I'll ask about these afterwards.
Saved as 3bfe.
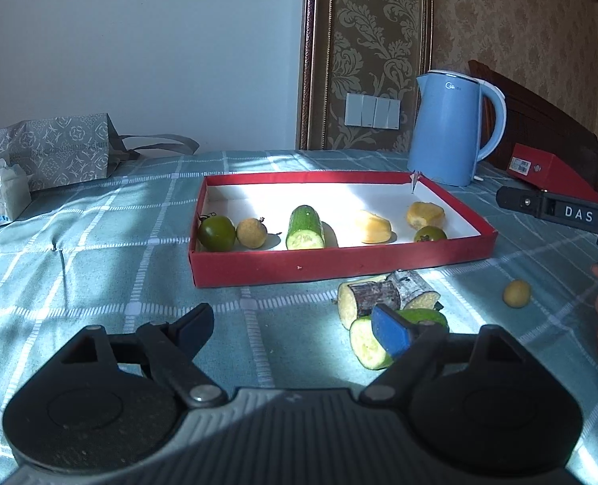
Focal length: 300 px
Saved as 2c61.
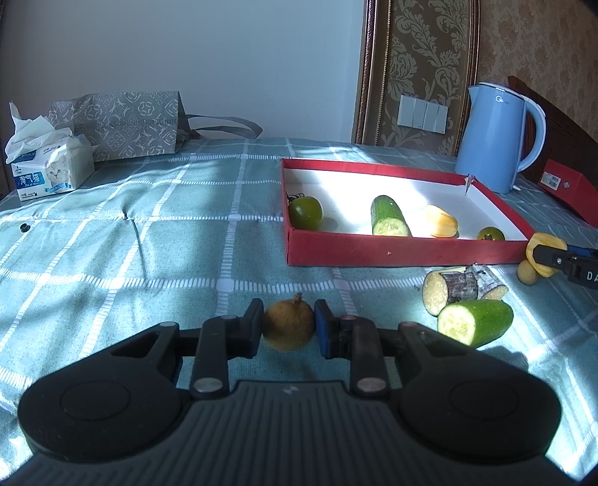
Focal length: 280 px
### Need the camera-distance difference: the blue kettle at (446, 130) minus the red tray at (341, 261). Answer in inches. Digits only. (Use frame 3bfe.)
10.6

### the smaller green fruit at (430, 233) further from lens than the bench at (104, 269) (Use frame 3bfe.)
yes

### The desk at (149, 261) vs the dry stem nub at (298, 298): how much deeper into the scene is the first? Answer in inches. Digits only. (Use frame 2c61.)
2.9

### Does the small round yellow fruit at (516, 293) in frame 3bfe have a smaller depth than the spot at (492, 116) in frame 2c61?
yes

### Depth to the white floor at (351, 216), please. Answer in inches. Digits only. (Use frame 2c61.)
11.9

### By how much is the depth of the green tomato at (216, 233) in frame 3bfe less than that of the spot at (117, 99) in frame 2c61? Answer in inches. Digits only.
5.2

